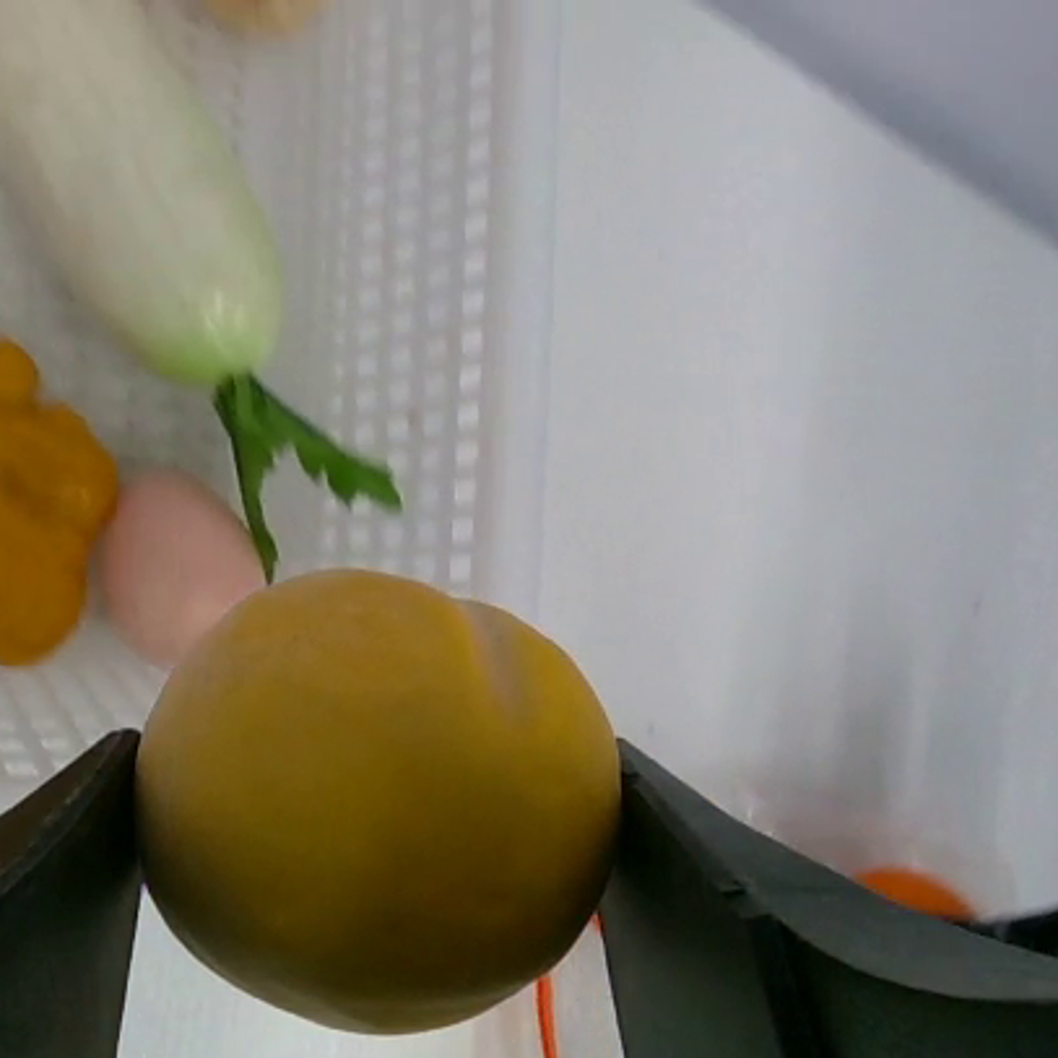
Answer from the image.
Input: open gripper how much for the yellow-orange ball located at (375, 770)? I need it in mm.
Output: 58 mm
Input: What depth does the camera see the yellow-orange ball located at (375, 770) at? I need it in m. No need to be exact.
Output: 0.11 m
